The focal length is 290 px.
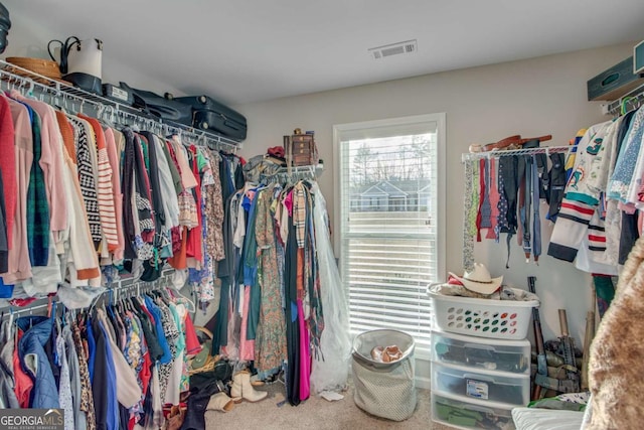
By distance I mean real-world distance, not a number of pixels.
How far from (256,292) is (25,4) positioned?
2.06 meters

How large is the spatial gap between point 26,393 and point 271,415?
1344mm

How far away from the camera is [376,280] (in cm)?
246

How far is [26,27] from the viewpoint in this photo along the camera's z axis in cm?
156

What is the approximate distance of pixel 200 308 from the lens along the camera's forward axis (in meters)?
2.34

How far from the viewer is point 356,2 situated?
57.2 inches

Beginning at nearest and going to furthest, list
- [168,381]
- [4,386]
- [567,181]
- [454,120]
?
1. [4,386]
2. [567,181]
3. [168,381]
4. [454,120]

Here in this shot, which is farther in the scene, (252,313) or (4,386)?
(252,313)

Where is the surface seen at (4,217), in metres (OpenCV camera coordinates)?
(-1.17, 0.01, 1.08)

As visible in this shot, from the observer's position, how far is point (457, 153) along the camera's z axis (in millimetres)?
2205

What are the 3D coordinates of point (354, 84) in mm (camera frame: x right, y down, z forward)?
(272, -1089, 2424)

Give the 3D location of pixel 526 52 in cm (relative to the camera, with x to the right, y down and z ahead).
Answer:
(135, -107, 192)

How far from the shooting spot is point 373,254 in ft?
8.08

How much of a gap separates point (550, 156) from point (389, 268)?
131 centimetres

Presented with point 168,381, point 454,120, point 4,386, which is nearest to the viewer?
point 4,386

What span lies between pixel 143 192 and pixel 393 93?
6.39 feet

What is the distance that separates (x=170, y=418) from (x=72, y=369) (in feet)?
2.60

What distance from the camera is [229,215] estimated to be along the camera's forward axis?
229 centimetres

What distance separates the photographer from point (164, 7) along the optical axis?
1489 mm

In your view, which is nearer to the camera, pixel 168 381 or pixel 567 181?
pixel 567 181

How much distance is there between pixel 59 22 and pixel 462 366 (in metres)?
3.06

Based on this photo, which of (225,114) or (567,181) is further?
(225,114)

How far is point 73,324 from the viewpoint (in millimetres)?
1509
